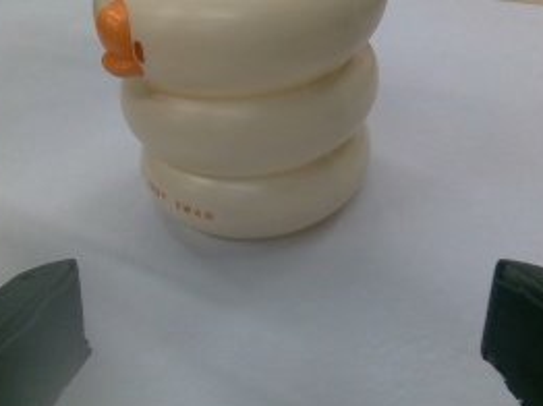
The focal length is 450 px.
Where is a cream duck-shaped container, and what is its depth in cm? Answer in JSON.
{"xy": [249, 75], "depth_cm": 13.4}
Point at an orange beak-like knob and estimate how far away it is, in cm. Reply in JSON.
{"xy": [125, 54], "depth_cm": 13.8}
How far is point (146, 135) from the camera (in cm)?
16.4
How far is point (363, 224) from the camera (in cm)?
19.1
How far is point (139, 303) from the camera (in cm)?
17.4
